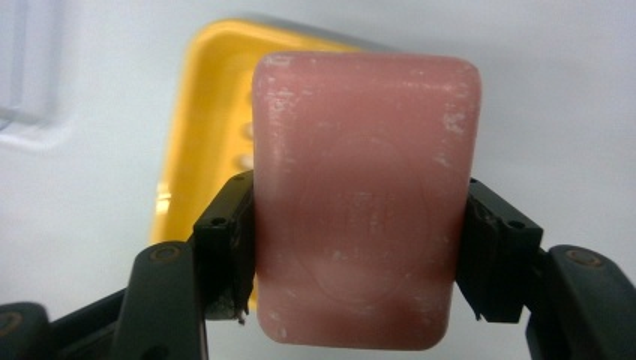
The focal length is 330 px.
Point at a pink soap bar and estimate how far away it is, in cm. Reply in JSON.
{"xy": [365, 116], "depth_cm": 6.3}
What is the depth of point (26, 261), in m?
0.213
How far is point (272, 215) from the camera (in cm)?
7.0
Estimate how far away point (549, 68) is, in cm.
16.4
